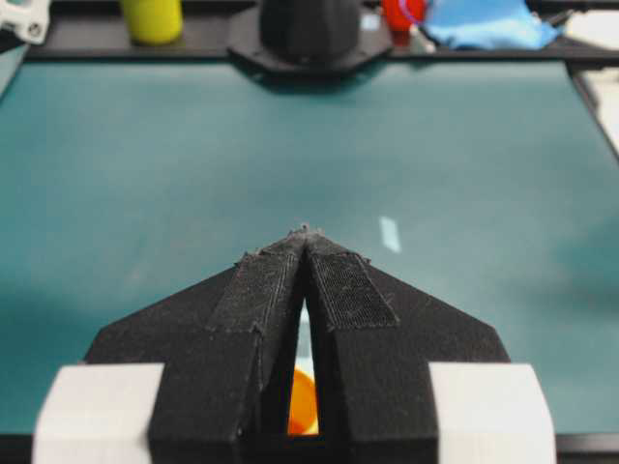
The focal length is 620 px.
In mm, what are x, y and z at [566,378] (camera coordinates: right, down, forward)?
(191, 108, 438)

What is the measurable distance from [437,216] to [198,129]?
0.937 feet

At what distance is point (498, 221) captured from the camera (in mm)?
572

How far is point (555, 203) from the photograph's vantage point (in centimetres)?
59.5

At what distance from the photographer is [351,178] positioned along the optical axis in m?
0.619

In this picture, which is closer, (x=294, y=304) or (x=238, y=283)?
(x=238, y=283)

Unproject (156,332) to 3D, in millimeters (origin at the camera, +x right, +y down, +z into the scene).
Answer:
(-16, 12, 71)

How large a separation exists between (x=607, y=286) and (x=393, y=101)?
0.339 m

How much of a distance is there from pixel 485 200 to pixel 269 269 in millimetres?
532

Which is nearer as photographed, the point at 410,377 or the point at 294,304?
the point at 410,377

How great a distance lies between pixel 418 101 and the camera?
2.436 ft

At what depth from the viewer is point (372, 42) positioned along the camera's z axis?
0.820m

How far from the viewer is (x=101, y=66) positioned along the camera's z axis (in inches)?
31.44

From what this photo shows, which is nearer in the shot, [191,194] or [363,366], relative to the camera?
[363,366]

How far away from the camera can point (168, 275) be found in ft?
1.680

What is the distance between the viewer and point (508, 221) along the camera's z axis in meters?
0.572

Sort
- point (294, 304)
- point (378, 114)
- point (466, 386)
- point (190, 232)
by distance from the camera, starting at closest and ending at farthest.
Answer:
point (466, 386) < point (294, 304) < point (190, 232) < point (378, 114)

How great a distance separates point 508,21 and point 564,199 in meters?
0.392

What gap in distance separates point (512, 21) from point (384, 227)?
49.3cm

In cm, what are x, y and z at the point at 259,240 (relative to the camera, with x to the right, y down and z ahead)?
(-3.4, 1.1, 54.3)

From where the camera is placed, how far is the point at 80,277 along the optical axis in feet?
1.672

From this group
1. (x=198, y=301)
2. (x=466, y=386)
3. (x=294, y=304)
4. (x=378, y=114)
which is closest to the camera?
(x=466, y=386)
